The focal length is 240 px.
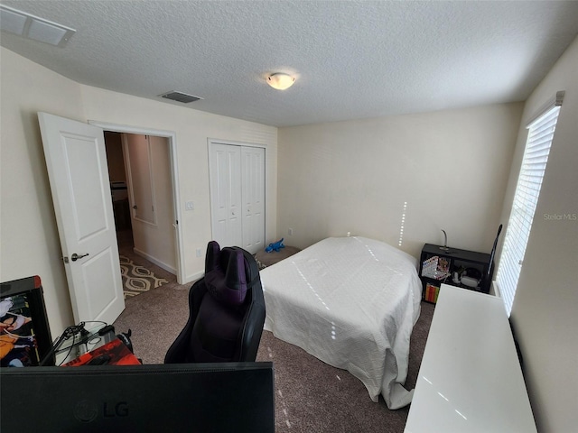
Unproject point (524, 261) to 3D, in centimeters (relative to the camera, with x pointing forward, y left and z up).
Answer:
(141, -140, -27)

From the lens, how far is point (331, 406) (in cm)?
162

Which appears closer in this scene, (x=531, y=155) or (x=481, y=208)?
(x=531, y=155)

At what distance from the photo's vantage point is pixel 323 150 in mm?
3713

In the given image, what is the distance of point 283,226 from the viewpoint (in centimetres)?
450

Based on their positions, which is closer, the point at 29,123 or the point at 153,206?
the point at 29,123

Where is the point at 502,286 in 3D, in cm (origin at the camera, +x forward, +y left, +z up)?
(195, -175, -57)

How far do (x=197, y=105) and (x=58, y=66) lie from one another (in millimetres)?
1191

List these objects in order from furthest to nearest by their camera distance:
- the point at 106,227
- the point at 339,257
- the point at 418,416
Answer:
the point at 339,257 → the point at 106,227 → the point at 418,416

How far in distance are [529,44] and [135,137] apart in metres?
4.18

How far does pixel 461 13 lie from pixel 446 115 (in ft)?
6.51

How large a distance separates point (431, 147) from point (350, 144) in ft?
3.36

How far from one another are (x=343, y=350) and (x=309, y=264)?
39.6 inches

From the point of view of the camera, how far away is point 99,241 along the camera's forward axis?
7.29ft

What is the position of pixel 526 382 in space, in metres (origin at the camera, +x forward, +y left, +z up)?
(1.07, -1.07, -0.75)

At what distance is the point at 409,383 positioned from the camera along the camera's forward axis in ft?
5.84

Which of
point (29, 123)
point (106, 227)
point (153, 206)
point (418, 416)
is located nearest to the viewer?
point (418, 416)

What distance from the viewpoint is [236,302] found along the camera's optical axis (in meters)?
1.17

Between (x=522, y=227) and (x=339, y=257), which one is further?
(x=339, y=257)

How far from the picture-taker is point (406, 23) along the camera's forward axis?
1.13 meters

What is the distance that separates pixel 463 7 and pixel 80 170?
107 inches

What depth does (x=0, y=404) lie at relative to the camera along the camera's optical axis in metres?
0.40

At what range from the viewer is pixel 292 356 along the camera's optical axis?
6.64 ft
